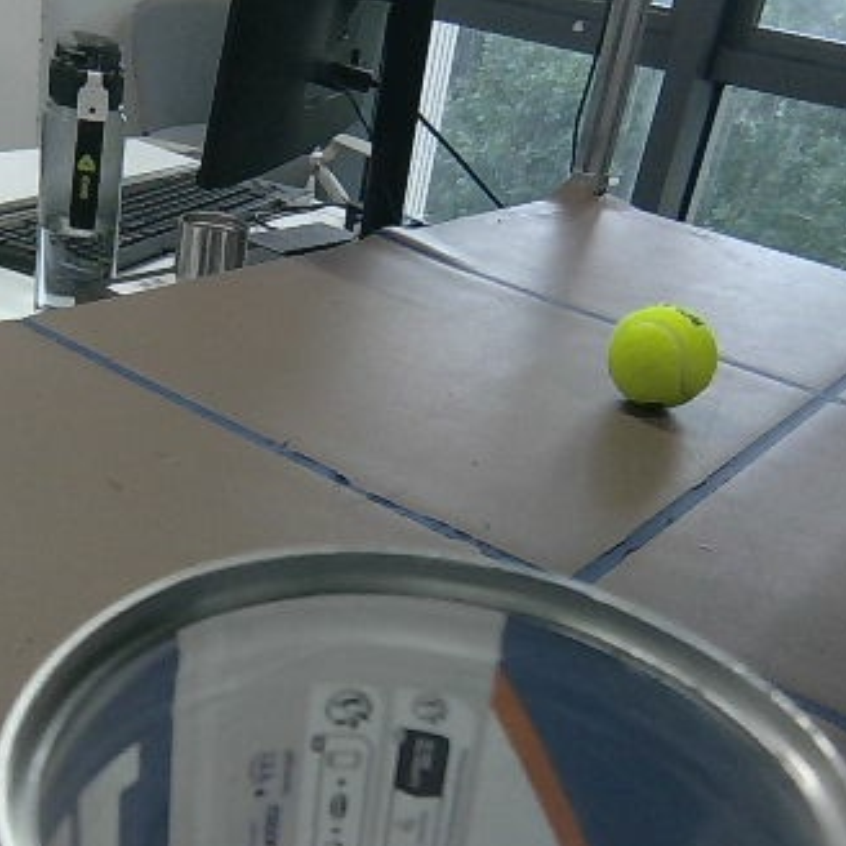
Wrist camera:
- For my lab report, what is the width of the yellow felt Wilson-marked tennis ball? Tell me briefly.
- Around 0.065 meters across.
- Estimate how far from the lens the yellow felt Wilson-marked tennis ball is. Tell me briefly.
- I'd estimate 0.743 meters.
